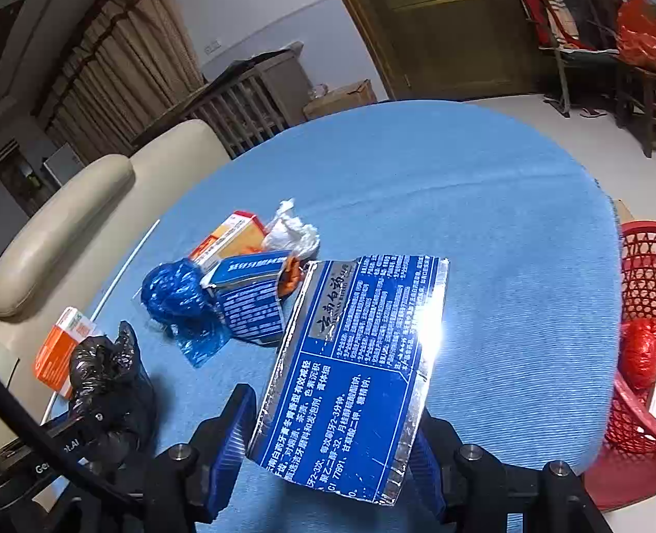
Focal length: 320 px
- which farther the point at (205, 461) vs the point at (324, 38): point at (324, 38)
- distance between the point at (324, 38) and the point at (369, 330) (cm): 267
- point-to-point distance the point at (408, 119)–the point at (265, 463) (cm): 53
